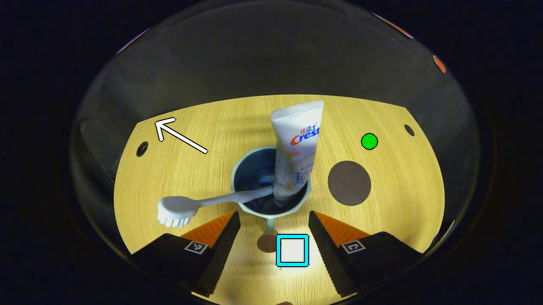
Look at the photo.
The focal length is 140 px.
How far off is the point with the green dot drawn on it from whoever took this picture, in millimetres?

about 269mm

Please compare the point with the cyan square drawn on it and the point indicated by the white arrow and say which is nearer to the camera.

the point with the cyan square drawn on it

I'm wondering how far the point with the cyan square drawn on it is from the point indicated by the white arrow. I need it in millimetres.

about 516mm

